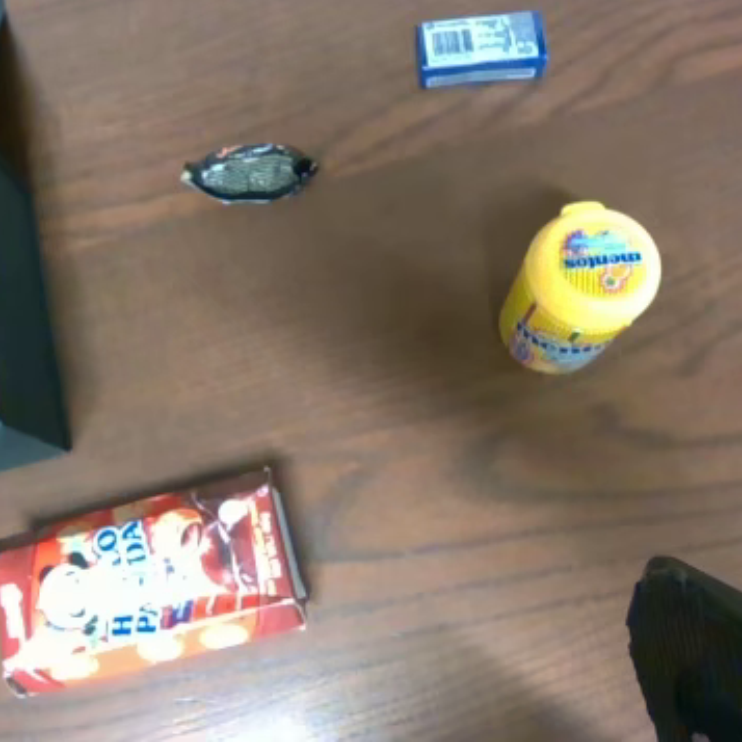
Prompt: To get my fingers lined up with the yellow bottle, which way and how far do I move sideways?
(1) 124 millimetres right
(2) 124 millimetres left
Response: (1)

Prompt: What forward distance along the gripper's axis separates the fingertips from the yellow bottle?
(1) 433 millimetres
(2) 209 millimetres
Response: (2)

